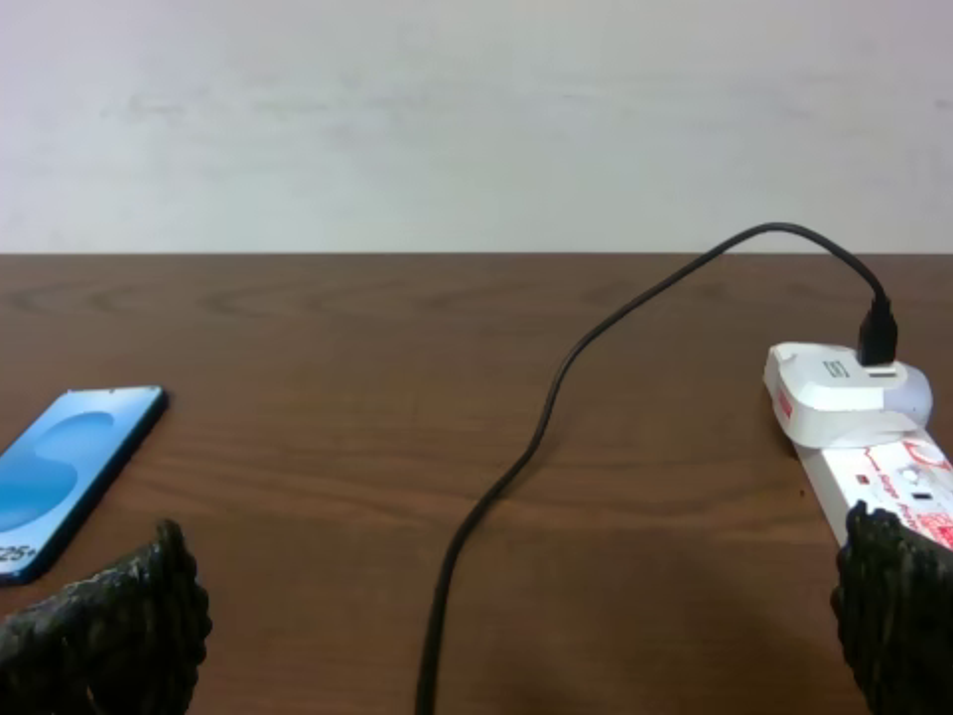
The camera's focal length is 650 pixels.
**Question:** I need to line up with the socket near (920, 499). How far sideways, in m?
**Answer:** 0.185 m right

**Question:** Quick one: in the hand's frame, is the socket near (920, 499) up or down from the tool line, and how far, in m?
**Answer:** 0.107 m down

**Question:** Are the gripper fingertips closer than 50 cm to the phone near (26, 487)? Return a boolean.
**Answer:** true

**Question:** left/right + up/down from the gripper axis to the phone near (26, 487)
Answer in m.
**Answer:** 0.265 m left, 0.141 m down

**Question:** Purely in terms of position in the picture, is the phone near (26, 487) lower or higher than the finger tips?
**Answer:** higher

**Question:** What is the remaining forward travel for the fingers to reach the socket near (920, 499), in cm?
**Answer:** approximately 16.4 cm

